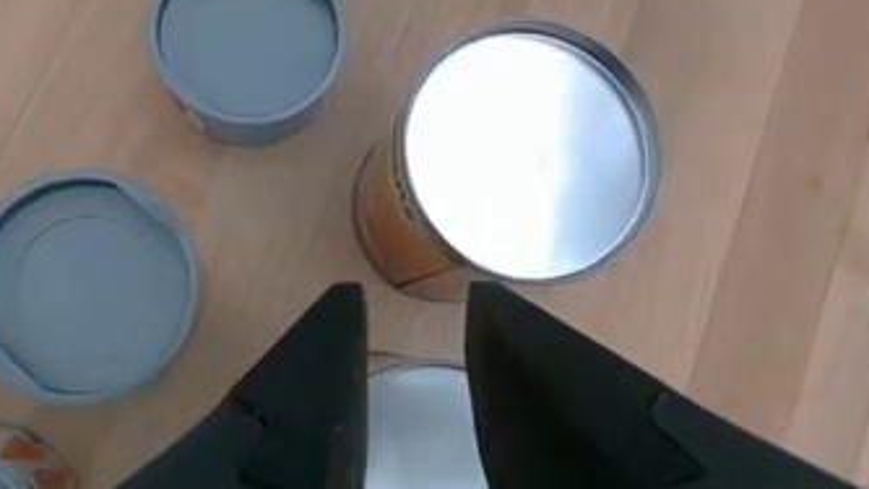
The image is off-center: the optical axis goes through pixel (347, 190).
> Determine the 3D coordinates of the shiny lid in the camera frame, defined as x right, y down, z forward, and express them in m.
(0.043, -0.007, 0.212)
